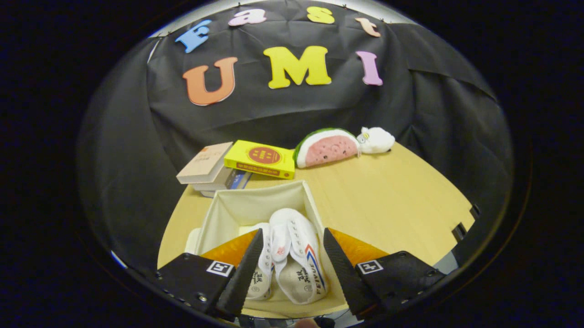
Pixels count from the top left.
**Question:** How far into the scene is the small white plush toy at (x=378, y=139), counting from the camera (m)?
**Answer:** 0.584 m, roughly.

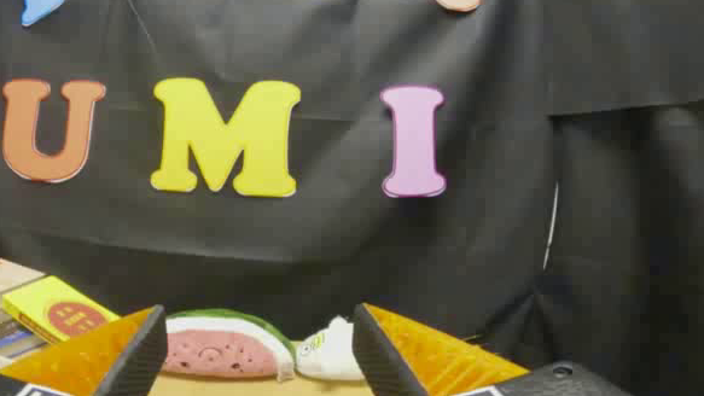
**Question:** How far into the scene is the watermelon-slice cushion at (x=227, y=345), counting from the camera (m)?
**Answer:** 0.617 m, roughly.

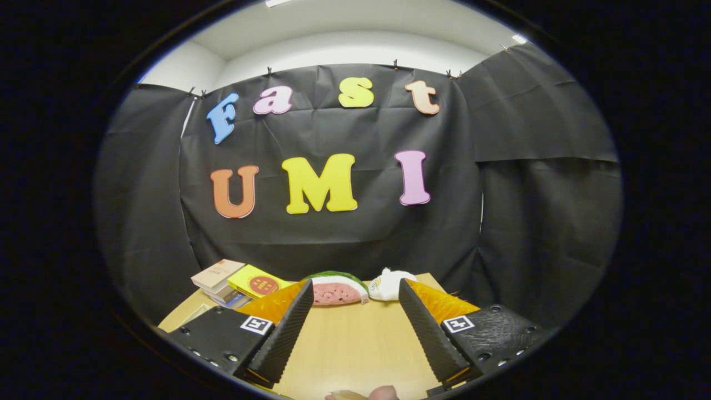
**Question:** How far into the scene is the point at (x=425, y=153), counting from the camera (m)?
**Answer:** 0.835 m, roughly.

